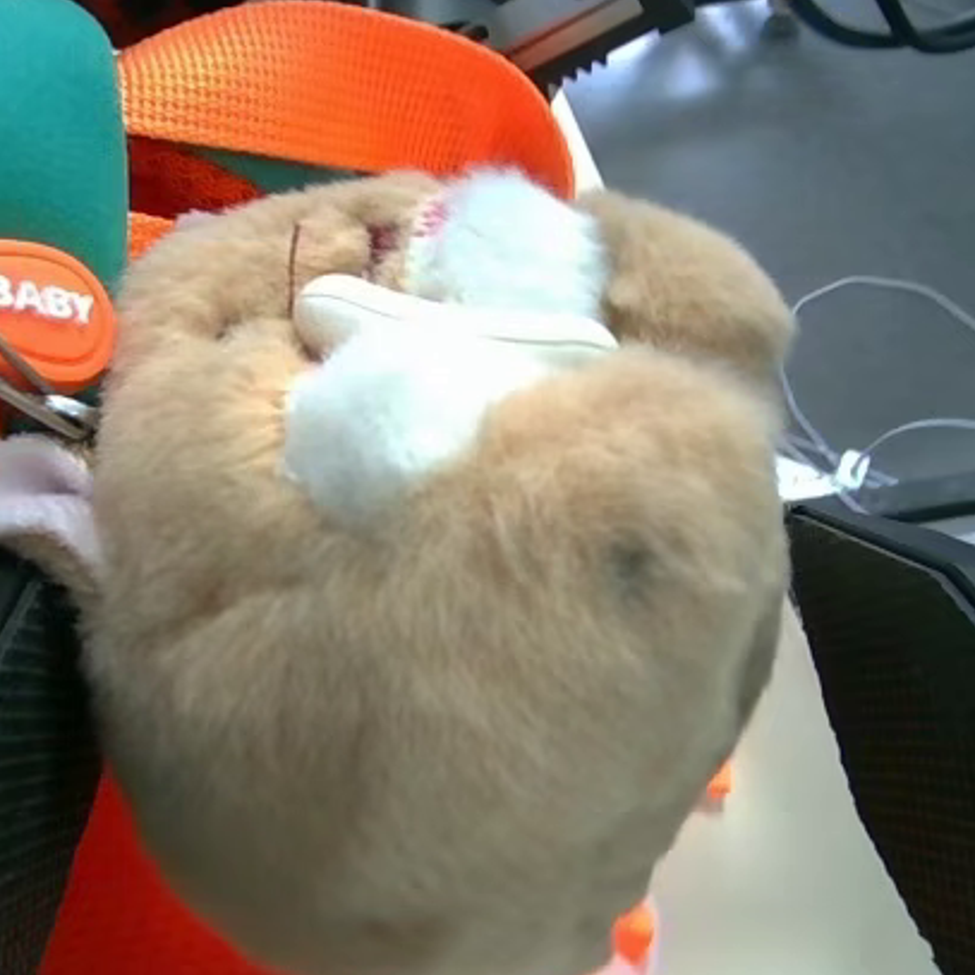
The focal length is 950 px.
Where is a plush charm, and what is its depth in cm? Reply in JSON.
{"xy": [413, 540], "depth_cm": 6.4}
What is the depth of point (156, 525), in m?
0.070
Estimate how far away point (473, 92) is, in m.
0.122
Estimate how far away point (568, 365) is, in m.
0.075
